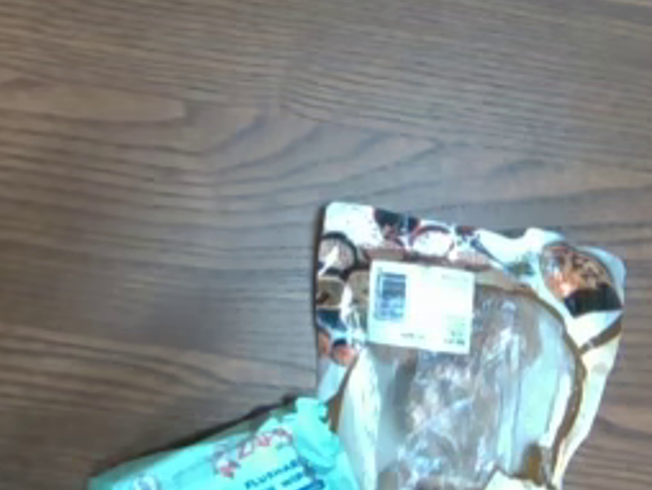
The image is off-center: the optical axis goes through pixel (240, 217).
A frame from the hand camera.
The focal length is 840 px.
In centimetres, what is the displacement from the camera's optical center to the white barcode label? Use the axes x right, y down, z forward. (8.7, 4.2, 39.9)
